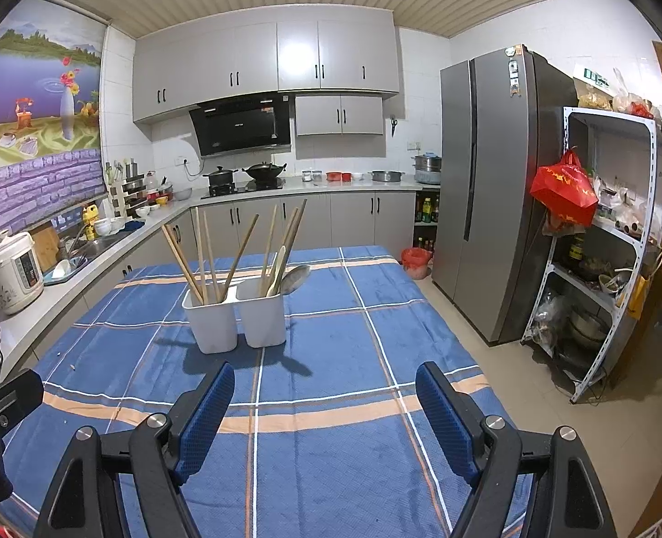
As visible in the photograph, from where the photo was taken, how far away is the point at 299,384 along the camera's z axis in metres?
0.353

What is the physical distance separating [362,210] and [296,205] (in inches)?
22.03

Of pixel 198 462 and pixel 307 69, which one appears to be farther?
pixel 307 69

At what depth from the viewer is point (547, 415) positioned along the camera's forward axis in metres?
0.935

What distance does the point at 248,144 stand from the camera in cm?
237.2

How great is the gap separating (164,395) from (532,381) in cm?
166.5

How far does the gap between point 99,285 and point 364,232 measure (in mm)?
2041

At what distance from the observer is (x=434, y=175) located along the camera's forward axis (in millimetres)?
2376

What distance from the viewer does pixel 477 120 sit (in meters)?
1.345

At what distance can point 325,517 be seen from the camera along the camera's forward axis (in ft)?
0.598

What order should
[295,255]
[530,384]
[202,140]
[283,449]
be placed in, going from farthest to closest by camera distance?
[202,140] > [530,384] > [295,255] > [283,449]

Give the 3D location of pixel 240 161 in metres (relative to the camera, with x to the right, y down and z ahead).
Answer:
(-0.883, -1.075, 2.520)

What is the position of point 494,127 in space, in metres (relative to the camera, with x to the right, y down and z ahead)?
(0.906, -0.803, 1.219)

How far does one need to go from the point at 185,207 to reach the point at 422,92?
2586 mm

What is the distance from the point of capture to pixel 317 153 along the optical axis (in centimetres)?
260.1

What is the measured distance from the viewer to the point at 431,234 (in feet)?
8.442

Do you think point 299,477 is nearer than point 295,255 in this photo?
Yes

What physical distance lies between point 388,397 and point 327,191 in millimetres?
2090

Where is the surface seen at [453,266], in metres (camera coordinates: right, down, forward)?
(0.888, -0.031, 1.889)

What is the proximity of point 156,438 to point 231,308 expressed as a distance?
34.1 centimetres

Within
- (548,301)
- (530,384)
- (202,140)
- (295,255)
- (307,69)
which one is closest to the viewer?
(295,255)

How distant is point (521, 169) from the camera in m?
1.091
